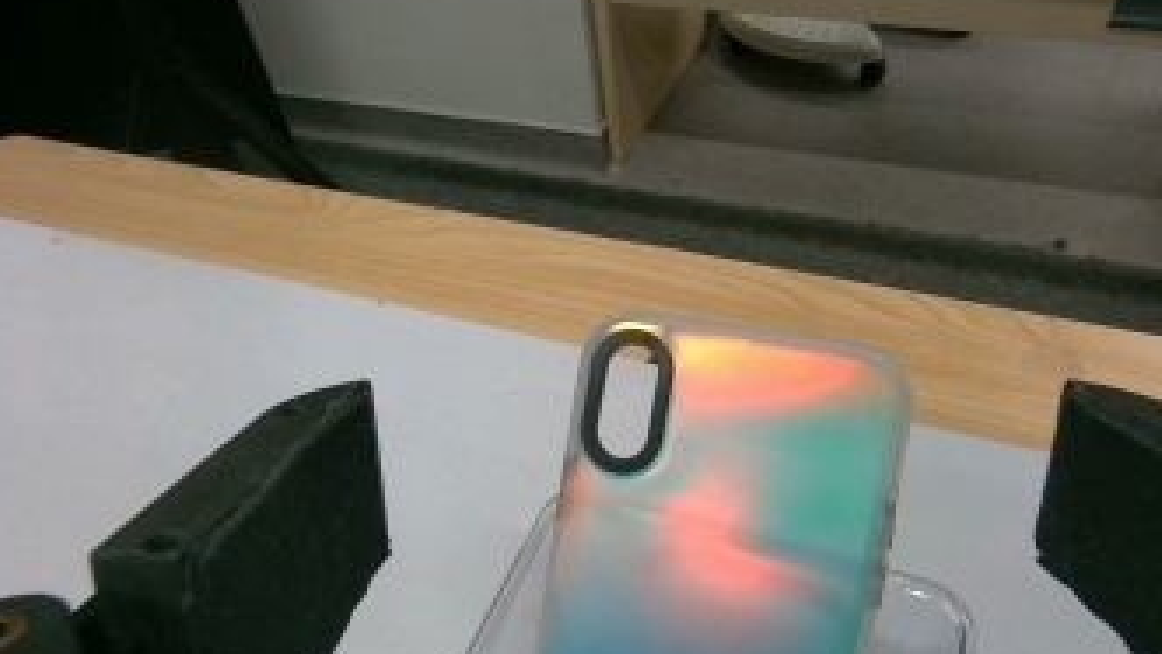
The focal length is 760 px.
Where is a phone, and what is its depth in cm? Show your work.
Pixel: (722, 526)
Endpoints: (559, 544), (877, 594)
Apparent size = sqrt((877 - 559)^2 + (594 - 544)^2) = 322 px
Actual size ≈ 7.0 cm
Distance = focal length * actual size / apparent size = 760 * 7.0 / 322 = 16.5 cm
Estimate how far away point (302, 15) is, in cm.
150.3
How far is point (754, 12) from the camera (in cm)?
123.8
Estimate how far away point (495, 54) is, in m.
1.432
